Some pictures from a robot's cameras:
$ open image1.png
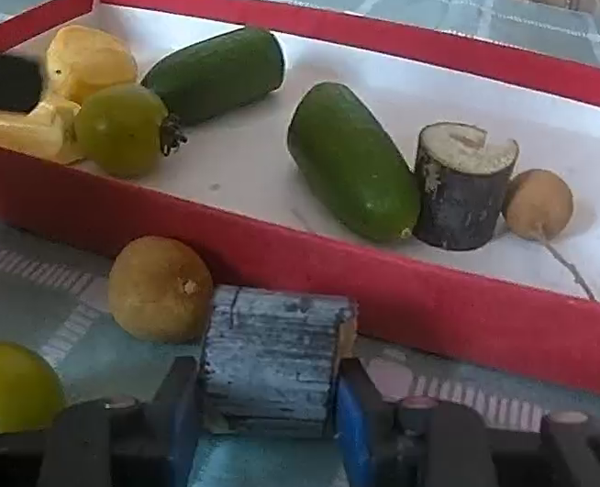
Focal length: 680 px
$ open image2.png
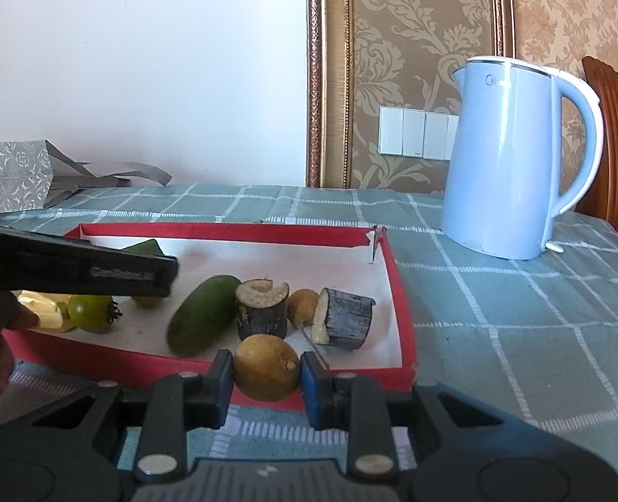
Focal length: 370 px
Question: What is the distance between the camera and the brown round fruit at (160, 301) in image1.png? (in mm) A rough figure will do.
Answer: About 180 millimeters.

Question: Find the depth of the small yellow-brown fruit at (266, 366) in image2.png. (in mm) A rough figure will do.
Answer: I'd say 128 millimeters.

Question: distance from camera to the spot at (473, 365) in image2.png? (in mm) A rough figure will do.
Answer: 227 millimeters, roughly.

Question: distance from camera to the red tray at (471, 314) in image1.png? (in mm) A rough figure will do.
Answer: 179 millimeters, roughly.

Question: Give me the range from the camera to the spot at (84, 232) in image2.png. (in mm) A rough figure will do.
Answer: It's roughly 352 millimeters from the lens.

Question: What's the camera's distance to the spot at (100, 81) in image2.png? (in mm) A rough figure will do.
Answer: 699 millimeters.

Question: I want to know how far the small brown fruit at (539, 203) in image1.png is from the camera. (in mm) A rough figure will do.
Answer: Around 234 millimeters.

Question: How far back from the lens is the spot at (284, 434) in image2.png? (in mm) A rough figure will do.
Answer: Estimated at 175 millimeters.

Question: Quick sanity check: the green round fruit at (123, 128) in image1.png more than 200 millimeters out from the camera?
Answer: Yes

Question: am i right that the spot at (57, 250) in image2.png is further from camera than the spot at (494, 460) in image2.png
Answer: Yes

